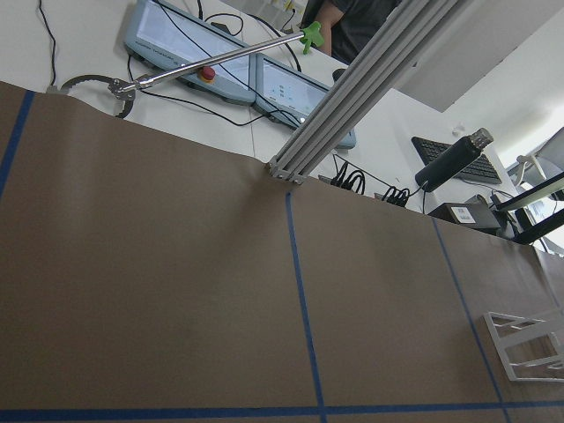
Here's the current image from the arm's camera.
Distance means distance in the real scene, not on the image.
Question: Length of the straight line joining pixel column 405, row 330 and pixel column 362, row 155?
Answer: 566 millimeters

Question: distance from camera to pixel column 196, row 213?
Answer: 585 millimeters

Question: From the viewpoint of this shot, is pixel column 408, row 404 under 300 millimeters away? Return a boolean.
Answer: false

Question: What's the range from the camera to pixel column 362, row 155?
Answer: 1126 millimeters

